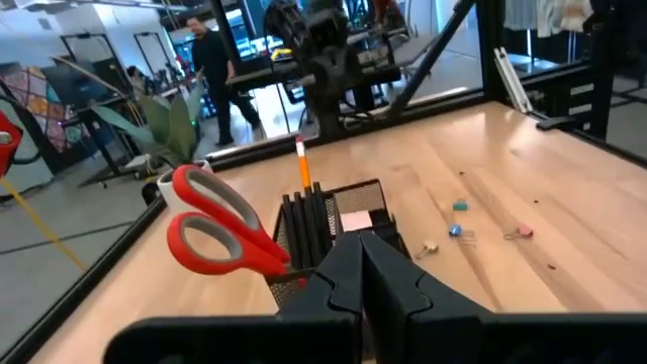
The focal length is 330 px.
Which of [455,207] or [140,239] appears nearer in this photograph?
[455,207]

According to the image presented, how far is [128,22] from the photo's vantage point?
3855 millimetres

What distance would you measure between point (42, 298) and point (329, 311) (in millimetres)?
2732

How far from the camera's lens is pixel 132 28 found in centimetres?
388.5

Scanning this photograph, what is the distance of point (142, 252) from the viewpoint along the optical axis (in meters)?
0.530

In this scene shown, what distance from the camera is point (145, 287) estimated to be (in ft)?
1.443

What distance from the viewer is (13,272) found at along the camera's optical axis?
2.474 m

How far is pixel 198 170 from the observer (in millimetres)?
213

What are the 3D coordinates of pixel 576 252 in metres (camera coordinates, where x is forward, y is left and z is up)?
(0.299, -0.231, -0.061)

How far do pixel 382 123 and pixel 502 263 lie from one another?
48.1 centimetres

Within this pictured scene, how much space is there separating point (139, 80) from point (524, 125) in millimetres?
4479

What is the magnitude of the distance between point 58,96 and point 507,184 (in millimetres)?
4566

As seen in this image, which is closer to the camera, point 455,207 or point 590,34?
point 455,207

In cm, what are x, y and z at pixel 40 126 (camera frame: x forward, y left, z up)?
(359.9, 317.3, 65.4)

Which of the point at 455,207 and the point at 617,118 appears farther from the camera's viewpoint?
the point at 617,118

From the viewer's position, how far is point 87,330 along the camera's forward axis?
392 mm

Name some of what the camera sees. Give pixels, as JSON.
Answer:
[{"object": "orange pencil", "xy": [301, 161]}]

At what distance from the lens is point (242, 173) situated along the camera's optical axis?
0.737 meters
